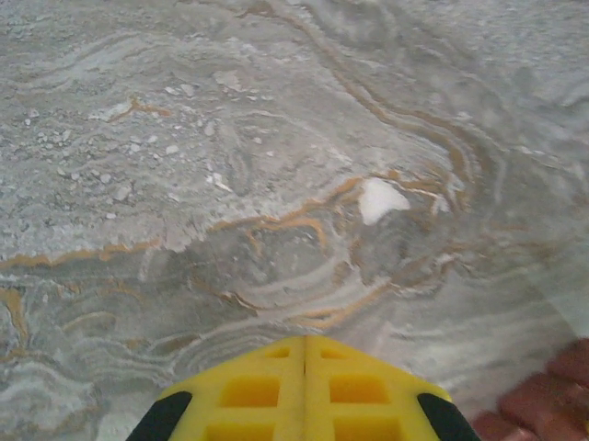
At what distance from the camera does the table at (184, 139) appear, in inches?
5.2 in.
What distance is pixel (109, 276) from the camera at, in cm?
12.2 cm.
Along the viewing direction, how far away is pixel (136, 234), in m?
0.126 m.
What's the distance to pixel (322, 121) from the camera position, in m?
0.145 m.
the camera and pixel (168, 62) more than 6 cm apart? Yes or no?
Yes.
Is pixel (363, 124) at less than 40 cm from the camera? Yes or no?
Yes.
